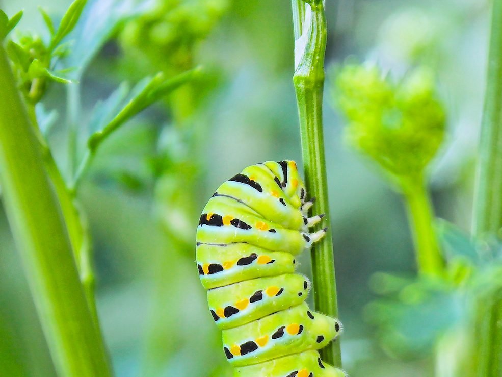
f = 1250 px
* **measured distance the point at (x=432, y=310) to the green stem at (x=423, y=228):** 3.5 cm
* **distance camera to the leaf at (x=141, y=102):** 11.9 cm
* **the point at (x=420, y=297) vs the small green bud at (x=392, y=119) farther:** the small green bud at (x=392, y=119)
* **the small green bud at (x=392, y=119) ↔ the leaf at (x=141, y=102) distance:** 2.7 cm
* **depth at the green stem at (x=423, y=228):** 12.9 cm
